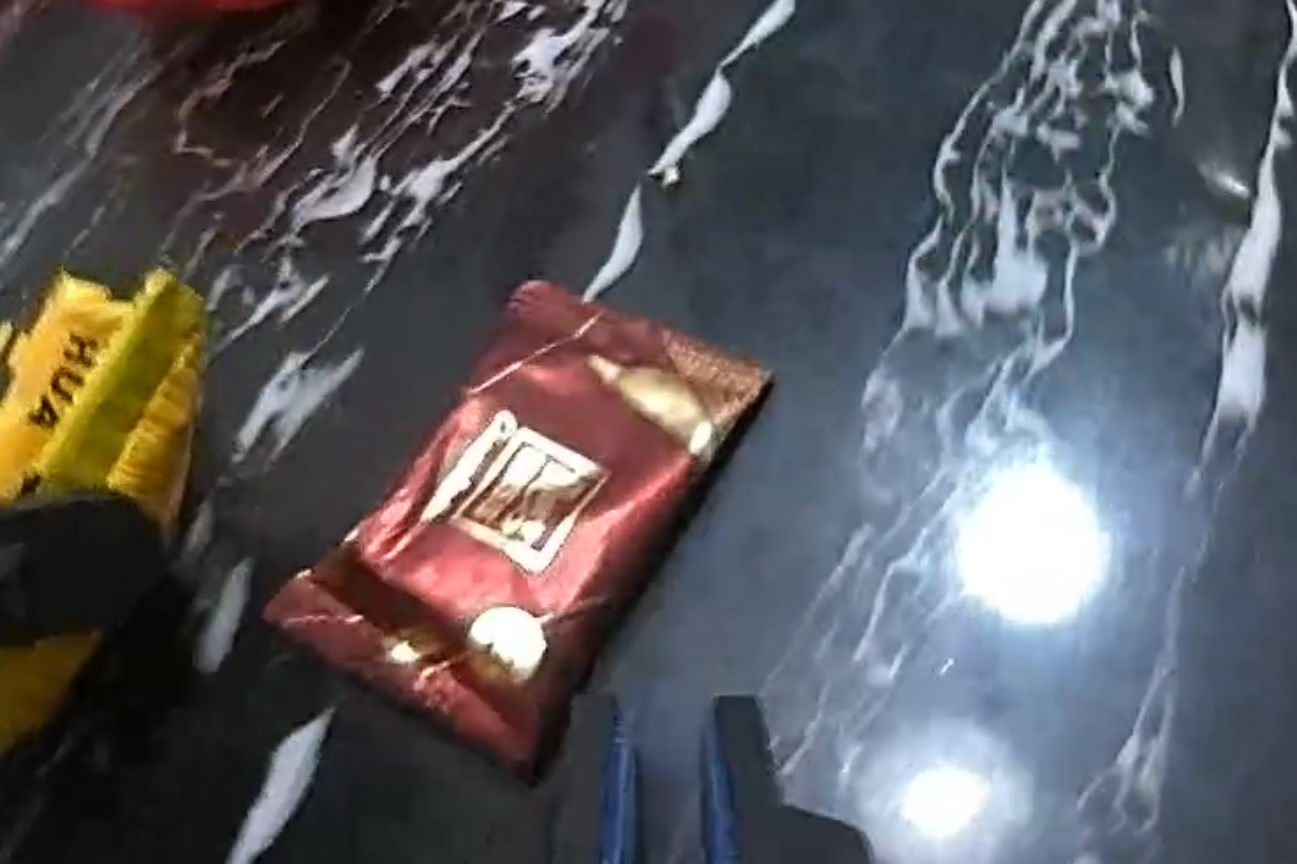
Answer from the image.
longest dimension the dark red snack packet near 483,581
No need to be exact. Write numbers in words.
six centimetres

Camera distance of the dark red snack packet near 483,581? No need to be exact. Write numbers in words.
fourteen centimetres

